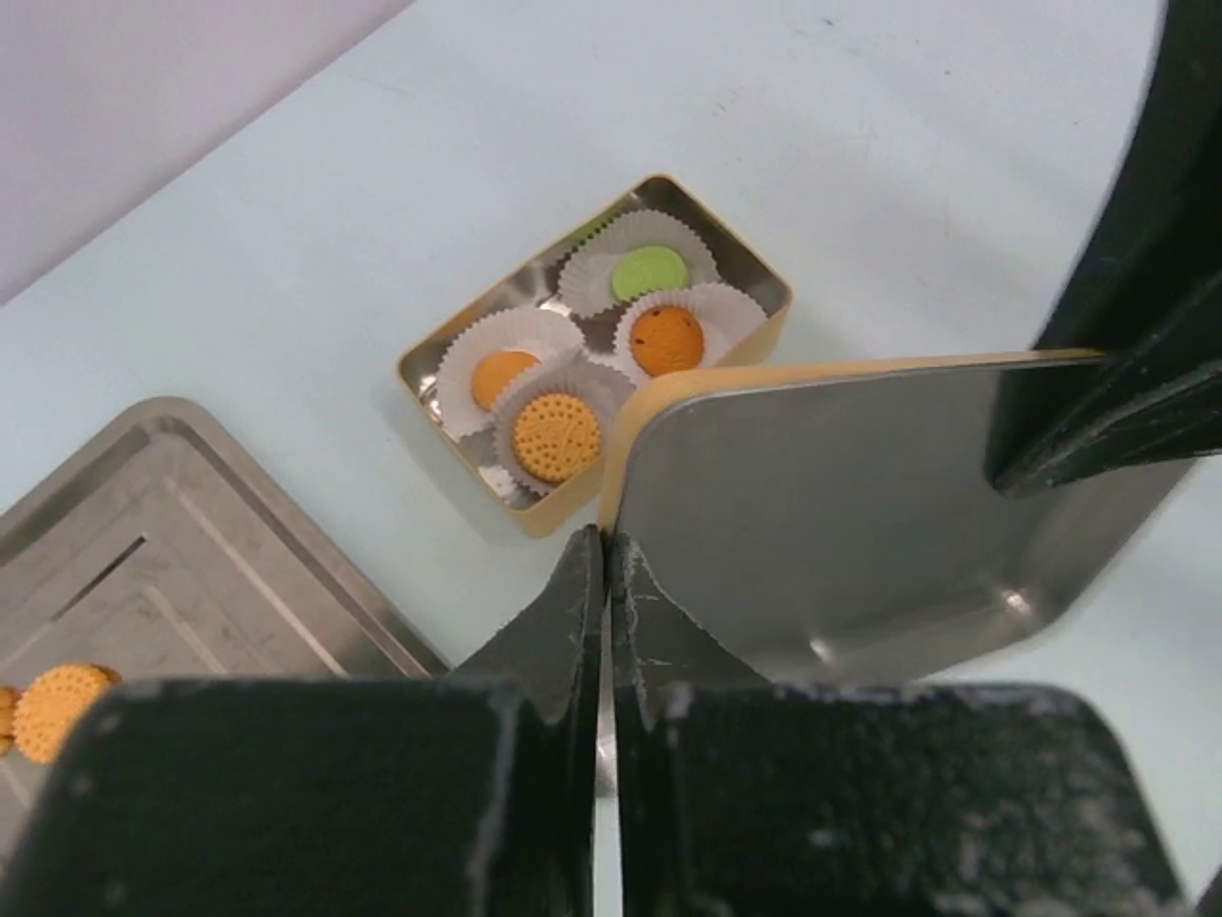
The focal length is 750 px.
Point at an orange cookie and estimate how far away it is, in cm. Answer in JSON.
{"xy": [669, 335], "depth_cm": 42.1}
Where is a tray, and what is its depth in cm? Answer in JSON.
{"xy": [531, 285], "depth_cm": 43.0}
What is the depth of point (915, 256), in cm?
45.3
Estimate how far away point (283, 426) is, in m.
0.44
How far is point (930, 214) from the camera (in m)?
0.46
